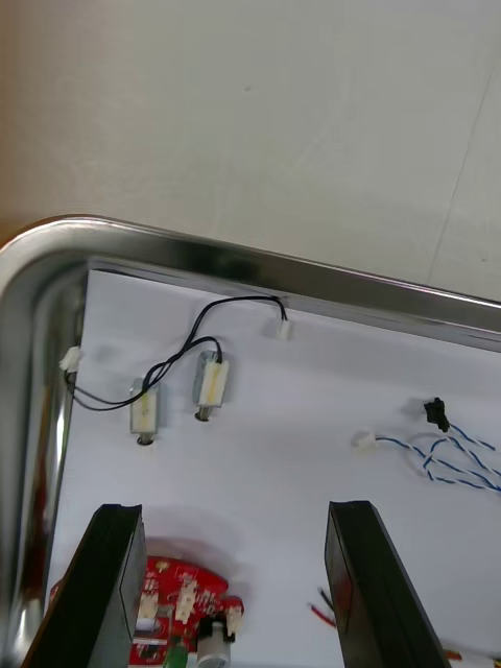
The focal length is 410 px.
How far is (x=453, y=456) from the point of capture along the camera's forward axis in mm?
199

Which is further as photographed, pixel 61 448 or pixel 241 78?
pixel 61 448

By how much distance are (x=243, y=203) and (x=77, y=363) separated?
3.63 inches

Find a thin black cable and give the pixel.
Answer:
(181, 354)

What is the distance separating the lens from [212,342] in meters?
0.17

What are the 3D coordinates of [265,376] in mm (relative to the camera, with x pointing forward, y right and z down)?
(177, 11, 22)

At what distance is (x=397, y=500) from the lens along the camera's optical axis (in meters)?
0.20

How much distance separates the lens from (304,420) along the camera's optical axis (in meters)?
0.18

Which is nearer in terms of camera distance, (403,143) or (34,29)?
(34,29)

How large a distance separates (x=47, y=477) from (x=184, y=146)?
0.15 meters

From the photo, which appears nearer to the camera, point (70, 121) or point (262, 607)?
point (70, 121)

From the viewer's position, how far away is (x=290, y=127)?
0.501 ft

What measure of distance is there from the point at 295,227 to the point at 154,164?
5.9cm

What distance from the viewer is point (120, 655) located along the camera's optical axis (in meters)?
0.08

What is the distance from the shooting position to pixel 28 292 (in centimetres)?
13.8

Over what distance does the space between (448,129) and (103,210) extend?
0.14m

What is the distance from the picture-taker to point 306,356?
0.18 meters

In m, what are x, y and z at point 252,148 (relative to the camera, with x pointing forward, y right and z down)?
(0.153, 0.004, -0.066)
